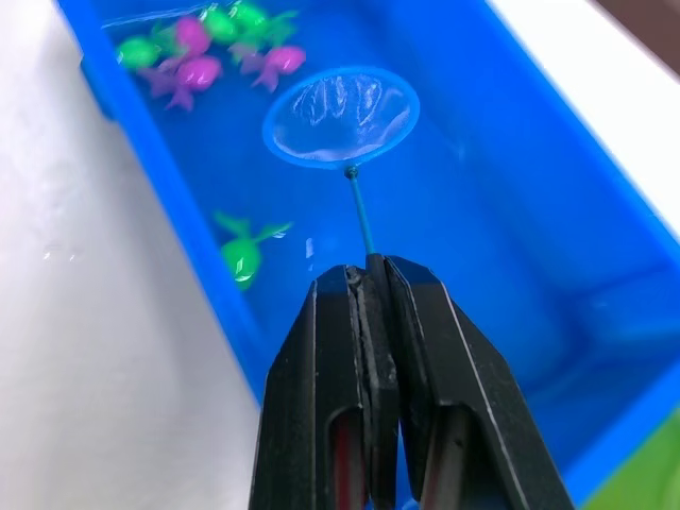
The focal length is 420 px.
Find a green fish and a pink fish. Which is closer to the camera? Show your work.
Green fish: at (241, 254), depth ≈ 18.5 cm
Pink fish: at (197, 73), depth ≈ 21.8 cm
Depths: 18.5 < 21.8
Closer: green fish
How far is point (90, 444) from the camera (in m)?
0.175
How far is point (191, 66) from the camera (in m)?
0.218
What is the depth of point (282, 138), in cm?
19.2
